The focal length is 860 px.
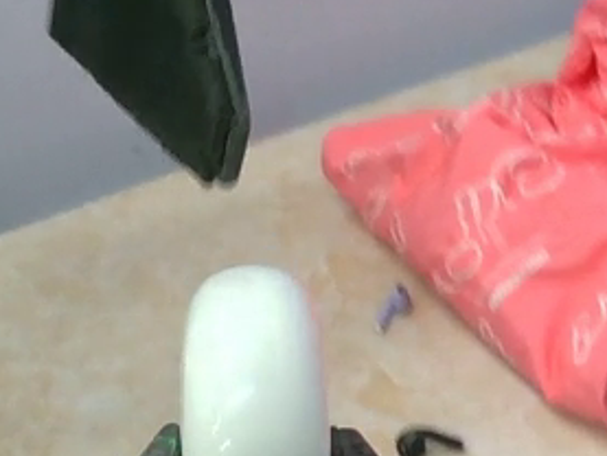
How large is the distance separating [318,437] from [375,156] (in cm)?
45.8

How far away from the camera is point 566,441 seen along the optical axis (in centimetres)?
40.9

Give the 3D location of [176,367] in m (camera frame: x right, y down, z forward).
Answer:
(-0.077, 0.084, 0.510)

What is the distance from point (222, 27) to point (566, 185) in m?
0.34

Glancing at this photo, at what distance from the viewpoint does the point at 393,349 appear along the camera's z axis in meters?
0.49

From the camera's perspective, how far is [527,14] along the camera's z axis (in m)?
0.85

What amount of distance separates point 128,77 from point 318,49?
0.65m

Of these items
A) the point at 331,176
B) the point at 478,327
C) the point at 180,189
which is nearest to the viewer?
the point at 478,327

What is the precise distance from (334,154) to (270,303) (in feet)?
1.56

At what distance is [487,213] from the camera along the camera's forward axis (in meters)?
0.46

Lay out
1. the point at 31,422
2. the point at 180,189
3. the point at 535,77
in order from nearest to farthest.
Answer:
the point at 31,422, the point at 180,189, the point at 535,77

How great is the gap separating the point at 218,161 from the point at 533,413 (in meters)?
0.33

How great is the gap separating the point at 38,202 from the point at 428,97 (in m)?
0.35

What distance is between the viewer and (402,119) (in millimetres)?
597

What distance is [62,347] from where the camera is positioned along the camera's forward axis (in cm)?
54.8

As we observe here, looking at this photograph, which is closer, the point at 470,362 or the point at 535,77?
the point at 470,362

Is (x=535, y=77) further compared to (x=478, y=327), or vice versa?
(x=535, y=77)

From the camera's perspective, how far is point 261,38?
76.9 centimetres

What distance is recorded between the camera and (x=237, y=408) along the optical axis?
110 mm

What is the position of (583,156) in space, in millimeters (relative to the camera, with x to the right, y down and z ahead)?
(158, -39, 492)

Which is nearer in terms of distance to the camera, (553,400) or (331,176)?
(553,400)

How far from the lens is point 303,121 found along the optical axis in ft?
2.69

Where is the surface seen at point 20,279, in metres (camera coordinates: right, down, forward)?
(-0.206, 0.038, 0.623)
